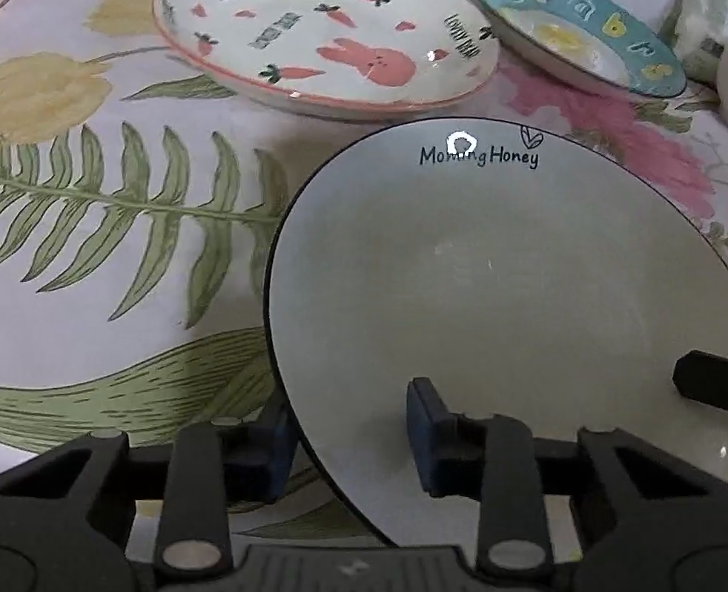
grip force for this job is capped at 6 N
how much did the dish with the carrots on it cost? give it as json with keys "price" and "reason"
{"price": null, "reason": "can't tell what it cost from a photo"}
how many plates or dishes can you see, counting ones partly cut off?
three of them
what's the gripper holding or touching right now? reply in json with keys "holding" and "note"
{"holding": null, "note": "the jaws are open on either side of the rim of the plain white dish, can't tell if they're touching it"}
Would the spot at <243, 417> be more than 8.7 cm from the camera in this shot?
yes
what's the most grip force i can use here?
the grip force limit is 6 N.
